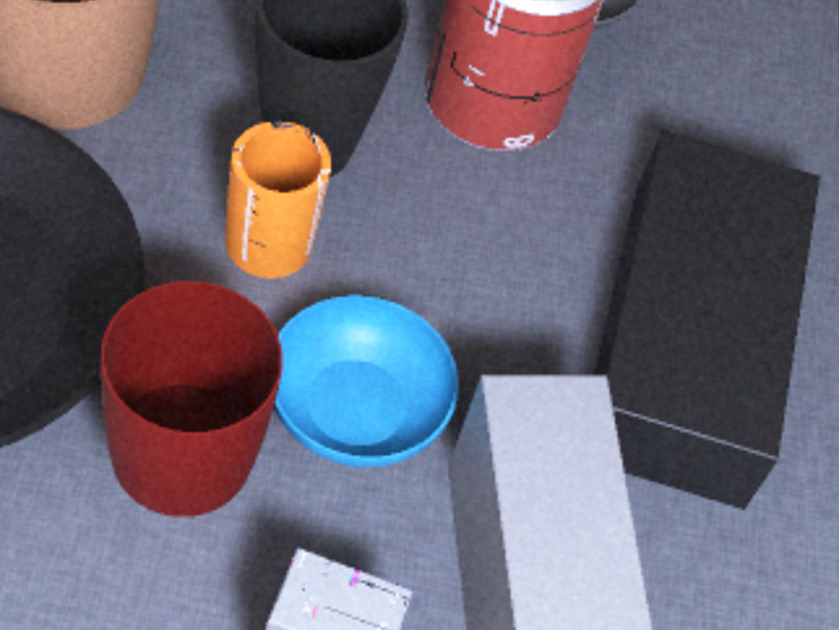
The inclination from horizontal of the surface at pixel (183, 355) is 85°.
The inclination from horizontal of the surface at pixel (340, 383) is 0°.
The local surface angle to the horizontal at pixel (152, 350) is 86°.
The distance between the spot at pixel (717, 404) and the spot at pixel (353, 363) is 16.7 cm.
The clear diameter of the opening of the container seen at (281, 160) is 3.7 cm.
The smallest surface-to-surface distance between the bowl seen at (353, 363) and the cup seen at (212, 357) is 0.7 cm.
